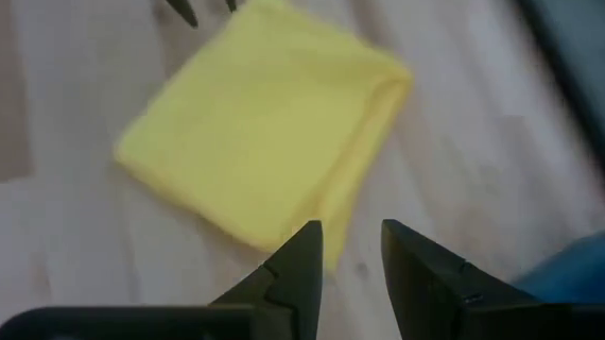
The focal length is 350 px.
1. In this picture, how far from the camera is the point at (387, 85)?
31.0 cm.
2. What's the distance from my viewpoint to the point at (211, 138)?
25.4 cm.
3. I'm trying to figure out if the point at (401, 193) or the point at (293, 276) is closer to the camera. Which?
The point at (293, 276).
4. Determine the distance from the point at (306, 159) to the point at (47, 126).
17.1 cm.
